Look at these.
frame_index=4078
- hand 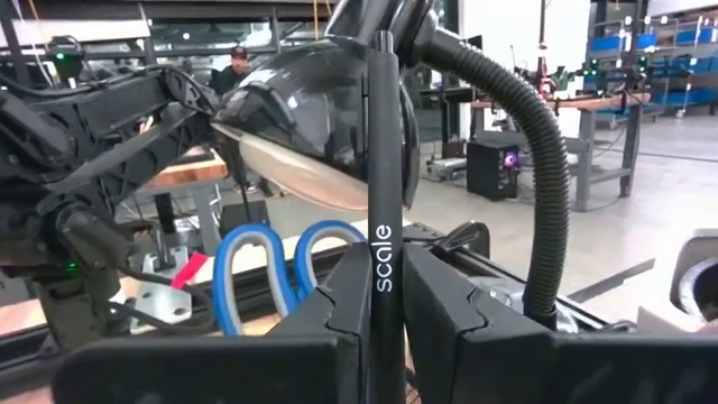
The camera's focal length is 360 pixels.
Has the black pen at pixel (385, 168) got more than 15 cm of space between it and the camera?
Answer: No.
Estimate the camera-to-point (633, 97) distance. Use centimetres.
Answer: About 266.6 cm.
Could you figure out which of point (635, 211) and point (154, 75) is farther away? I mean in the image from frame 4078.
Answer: Point (635, 211).
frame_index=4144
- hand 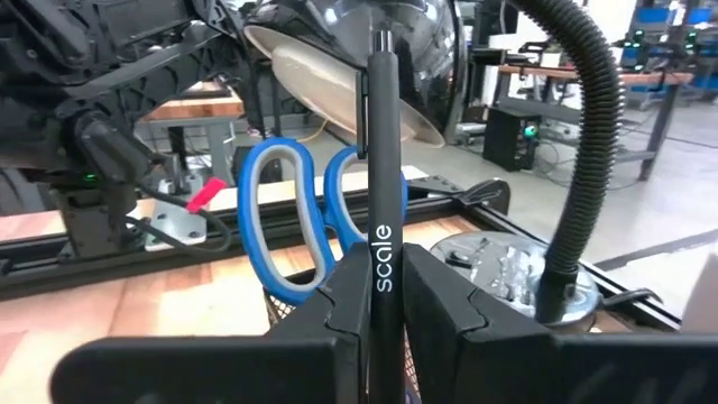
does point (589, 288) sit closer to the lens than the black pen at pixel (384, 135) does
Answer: No.
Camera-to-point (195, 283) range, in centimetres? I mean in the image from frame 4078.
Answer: About 37.3 cm.
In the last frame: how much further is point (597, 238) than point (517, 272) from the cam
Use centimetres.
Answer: About 177.3 cm.
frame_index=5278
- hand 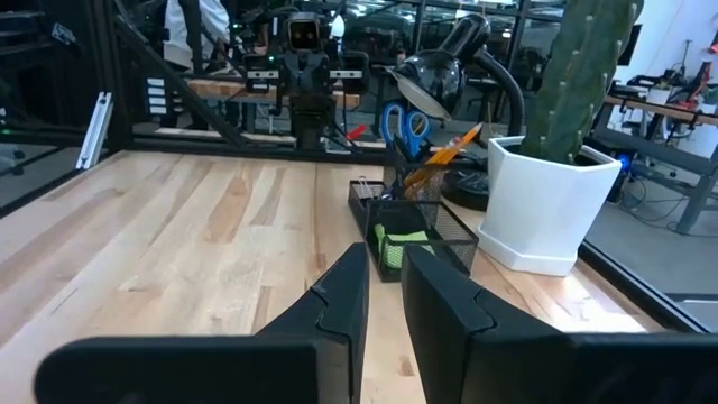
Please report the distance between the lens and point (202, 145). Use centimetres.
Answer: About 71.4 cm.
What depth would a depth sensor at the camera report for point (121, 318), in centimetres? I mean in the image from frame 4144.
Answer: About 26.9 cm.
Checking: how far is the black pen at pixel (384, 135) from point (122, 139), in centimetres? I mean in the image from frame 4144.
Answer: About 25.9 cm.
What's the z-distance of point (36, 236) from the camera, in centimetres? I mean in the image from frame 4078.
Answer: About 25.4 cm.
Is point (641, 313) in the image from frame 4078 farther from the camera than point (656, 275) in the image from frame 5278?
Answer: No.
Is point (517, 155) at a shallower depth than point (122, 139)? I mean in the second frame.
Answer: No.
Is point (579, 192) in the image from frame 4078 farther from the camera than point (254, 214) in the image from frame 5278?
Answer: Yes.
